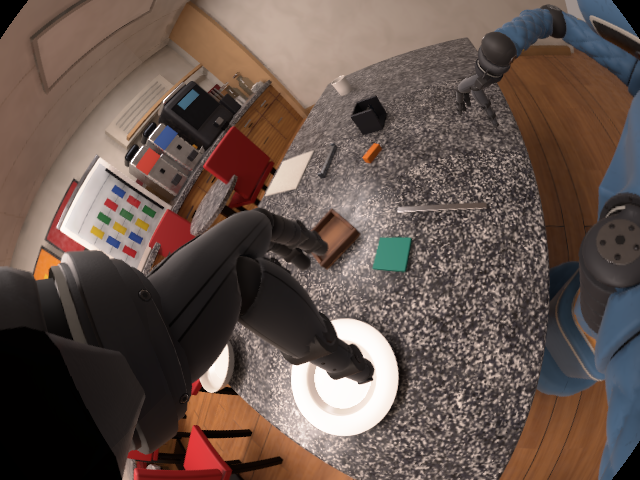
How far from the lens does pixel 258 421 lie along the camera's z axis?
1.267 m

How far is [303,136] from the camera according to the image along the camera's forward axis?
1.126 meters

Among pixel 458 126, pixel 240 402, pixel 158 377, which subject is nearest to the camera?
pixel 158 377

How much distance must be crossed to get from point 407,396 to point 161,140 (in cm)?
281.8

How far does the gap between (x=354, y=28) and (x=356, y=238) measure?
290.8 centimetres

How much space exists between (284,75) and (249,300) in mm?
3819

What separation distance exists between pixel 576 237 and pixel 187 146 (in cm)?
339.5

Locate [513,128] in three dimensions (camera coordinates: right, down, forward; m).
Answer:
(0.526, -0.303, 0.406)

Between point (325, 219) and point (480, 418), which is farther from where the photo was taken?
point (325, 219)

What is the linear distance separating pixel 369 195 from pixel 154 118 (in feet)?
12.399

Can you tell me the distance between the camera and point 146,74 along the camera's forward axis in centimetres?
224.3

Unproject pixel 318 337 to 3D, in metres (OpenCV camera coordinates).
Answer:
(-0.001, 0.044, 0.097)

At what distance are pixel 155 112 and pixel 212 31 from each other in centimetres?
149.3

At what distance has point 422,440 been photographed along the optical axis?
0.259 metres

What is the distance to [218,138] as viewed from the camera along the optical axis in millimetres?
2361

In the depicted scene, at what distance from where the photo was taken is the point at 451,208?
444 millimetres

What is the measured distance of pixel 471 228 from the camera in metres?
0.400

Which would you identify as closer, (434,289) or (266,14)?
(434,289)

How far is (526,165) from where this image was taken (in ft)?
1.165

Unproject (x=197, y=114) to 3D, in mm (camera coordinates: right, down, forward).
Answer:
(-1460, -1496, 2154)

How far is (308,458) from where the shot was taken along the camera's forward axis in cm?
93.1

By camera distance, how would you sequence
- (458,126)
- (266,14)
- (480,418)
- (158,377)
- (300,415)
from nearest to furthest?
(158,377) → (480,418) → (300,415) → (458,126) → (266,14)
